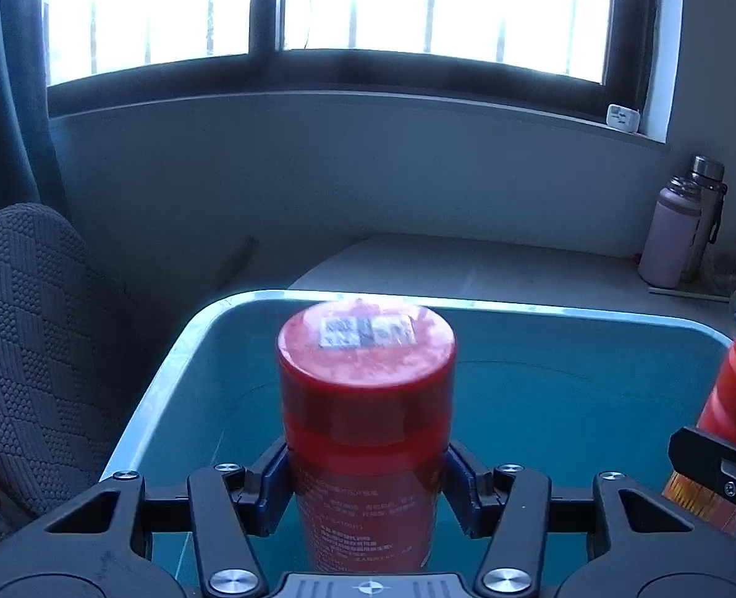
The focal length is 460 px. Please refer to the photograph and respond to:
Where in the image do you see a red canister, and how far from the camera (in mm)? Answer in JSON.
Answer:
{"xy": [365, 433], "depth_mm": 103}

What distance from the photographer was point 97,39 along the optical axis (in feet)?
2.444

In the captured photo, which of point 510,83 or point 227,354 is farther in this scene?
point 510,83

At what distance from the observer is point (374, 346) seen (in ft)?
0.367

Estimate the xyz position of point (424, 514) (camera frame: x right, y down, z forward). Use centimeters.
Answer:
(1.6, 6.1, 12.2)

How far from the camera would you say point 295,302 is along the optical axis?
236 millimetres

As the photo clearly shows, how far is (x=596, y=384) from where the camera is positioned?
0.248m

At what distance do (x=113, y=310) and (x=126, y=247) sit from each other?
0.151m

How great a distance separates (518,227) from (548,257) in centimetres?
7.4

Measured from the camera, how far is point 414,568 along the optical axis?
0.430 feet

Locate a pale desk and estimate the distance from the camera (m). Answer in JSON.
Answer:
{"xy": [470, 267], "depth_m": 0.716}

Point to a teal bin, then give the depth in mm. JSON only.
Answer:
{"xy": [181, 365], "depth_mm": 188}

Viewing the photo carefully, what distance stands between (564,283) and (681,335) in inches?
18.22

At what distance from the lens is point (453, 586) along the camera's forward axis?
0.057 metres

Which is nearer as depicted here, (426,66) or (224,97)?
(224,97)

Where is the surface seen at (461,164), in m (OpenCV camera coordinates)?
(0.152, -0.223, 0.737)

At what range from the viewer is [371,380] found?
0.101m

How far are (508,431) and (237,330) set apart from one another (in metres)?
0.165

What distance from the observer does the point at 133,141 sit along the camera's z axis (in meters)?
0.724

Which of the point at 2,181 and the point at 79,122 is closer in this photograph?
the point at 2,181
